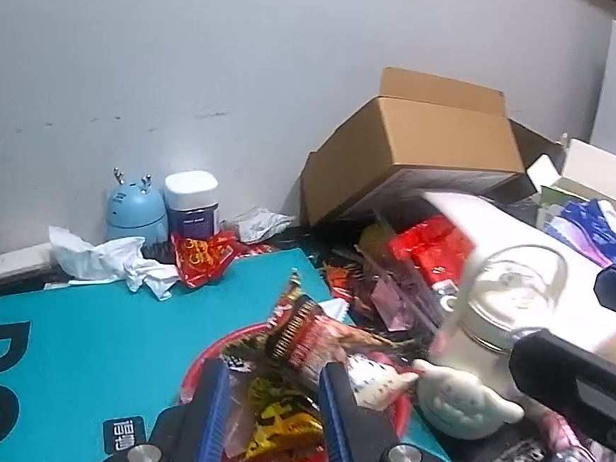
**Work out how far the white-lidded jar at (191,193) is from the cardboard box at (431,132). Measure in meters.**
Approximately 0.307 meters.

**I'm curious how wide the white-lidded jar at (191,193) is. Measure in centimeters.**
Approximately 6.8 centimeters.

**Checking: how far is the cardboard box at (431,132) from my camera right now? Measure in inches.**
Approximately 18.5 inches.

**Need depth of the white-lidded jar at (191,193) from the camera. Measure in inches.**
Approximately 21.7 inches.

